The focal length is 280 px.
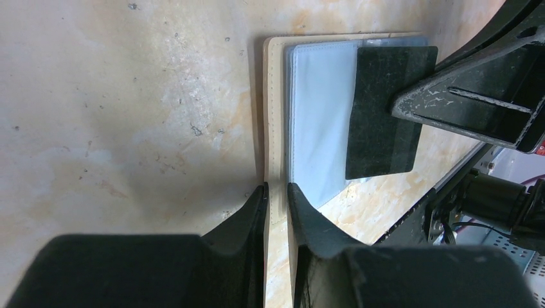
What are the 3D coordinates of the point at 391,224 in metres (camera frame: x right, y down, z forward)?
(0.118, 0.074, 0.287)

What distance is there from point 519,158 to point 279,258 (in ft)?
2.075

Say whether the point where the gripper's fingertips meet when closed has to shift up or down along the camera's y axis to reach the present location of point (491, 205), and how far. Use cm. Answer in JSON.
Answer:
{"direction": "down", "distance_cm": 4.5}

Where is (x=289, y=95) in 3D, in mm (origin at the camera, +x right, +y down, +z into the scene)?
(6, -28, 134)

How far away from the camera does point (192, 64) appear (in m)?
0.109

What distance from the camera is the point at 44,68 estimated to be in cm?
8.1

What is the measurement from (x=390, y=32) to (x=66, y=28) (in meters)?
0.177

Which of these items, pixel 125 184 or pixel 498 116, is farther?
pixel 498 116

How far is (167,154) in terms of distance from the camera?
4.46 inches

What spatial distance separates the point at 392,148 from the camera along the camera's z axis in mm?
194

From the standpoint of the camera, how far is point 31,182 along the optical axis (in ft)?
0.288

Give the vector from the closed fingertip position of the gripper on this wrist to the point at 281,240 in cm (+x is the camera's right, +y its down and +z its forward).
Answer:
(0.3, 3.7, 2.9)

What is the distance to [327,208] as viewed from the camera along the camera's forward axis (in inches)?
7.93

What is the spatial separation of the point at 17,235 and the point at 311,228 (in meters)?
0.095

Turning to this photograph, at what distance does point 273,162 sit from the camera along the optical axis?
0.483ft

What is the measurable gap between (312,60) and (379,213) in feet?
0.586

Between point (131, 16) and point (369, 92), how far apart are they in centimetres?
13.2

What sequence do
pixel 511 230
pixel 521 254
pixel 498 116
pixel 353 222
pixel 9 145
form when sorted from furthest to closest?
pixel 521 254 > pixel 511 230 > pixel 353 222 > pixel 498 116 > pixel 9 145

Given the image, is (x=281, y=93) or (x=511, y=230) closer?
(x=281, y=93)

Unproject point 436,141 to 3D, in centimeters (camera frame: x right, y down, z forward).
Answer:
(17.2, -1.4, 29.7)

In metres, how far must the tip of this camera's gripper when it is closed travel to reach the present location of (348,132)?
0.062

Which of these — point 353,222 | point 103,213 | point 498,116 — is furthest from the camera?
point 353,222

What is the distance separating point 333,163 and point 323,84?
2.08 inches

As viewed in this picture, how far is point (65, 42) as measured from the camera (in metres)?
0.083

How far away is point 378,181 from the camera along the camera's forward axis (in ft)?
0.786

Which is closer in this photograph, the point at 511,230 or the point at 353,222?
the point at 353,222

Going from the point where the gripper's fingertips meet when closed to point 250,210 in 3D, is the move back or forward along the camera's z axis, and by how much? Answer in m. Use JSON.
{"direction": "back", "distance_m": 0.046}
